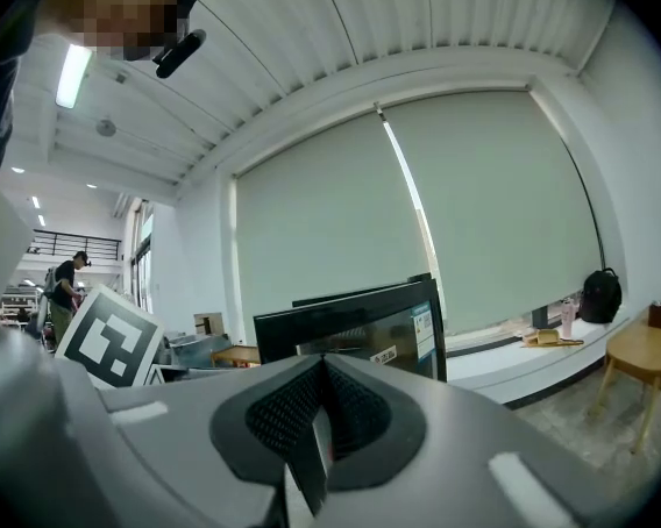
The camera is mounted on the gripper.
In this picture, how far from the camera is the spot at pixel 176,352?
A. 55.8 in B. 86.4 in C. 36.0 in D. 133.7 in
C
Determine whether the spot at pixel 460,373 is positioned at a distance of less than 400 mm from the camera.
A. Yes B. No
B
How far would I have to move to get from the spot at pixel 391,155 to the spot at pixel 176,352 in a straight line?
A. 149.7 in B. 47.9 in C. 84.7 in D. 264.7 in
C
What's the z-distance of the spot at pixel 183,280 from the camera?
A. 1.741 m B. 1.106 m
A
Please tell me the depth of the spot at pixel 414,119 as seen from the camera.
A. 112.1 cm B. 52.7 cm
A
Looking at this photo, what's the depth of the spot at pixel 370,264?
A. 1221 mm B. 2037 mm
A
